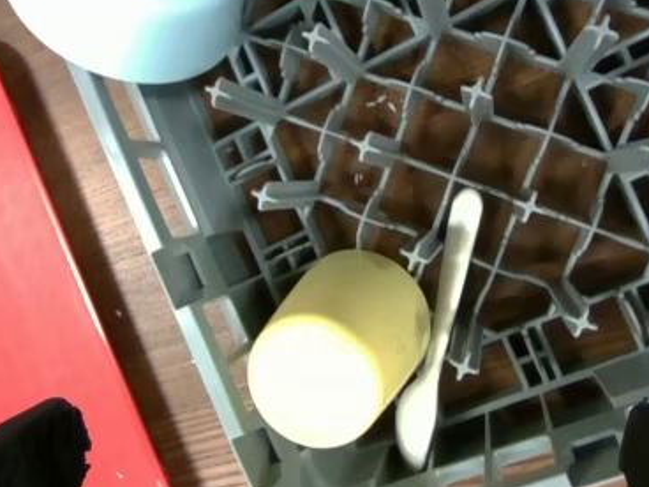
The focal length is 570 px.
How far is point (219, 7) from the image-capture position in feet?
0.882

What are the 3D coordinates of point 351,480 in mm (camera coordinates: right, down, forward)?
(15, 127, 312)

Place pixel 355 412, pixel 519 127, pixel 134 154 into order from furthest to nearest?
pixel 519 127 > pixel 134 154 > pixel 355 412

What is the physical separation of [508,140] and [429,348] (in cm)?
12.3

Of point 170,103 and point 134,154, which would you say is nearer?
point 134,154

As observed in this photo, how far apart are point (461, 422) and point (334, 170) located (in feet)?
0.539

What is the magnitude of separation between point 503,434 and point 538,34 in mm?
214

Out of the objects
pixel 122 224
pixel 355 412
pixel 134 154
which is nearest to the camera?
pixel 355 412

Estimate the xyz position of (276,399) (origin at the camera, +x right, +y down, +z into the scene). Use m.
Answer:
(-0.019, 0.063, 0.236)

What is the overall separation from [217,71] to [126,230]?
12.4 centimetres

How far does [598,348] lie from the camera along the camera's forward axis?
0.312 m

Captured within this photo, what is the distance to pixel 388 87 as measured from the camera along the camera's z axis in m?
0.326

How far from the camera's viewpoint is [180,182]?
1.000 feet

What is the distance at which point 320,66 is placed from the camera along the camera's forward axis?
13.11 inches

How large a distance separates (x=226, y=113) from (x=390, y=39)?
111 mm

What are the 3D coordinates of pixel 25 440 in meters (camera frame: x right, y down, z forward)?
(-0.041, 0.027, 0.081)

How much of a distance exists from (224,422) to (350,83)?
0.189 metres

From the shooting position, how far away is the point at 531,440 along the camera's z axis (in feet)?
0.909

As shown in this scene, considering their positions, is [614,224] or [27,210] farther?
[27,210]

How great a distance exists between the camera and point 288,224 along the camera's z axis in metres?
0.355

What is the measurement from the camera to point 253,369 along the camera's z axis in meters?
0.237

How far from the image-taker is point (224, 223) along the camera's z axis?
0.329 m

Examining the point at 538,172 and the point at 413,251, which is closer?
the point at 413,251
